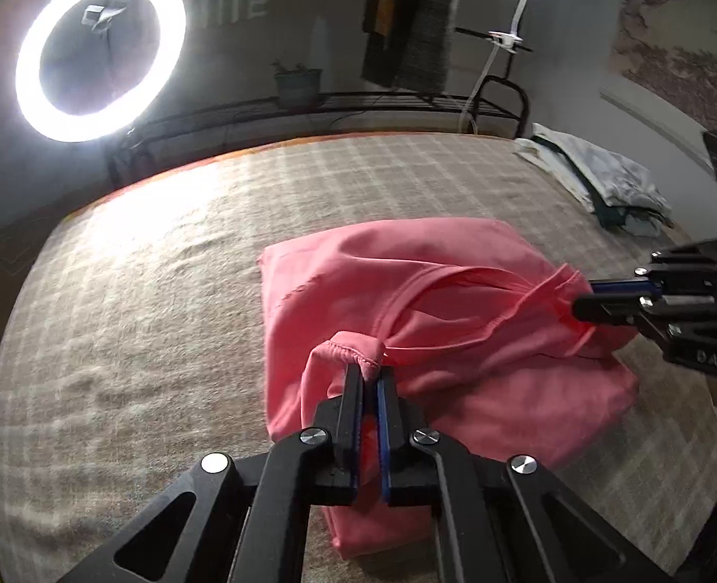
depth check: point column 579, row 135 beyond point column 534, row 339?
A. Yes
B. No
-> A
whether point column 456, row 147 is farther from the viewer than point column 448, row 416
A. Yes
B. No
-> A
Which is the closer of the two, point column 231, row 445 or point column 420, row 145?
A. point column 420, row 145
B. point column 231, row 445
-> B
Camera distance of point column 164, row 458?
A. 22.7 cm
B. 14.5 cm
-> B
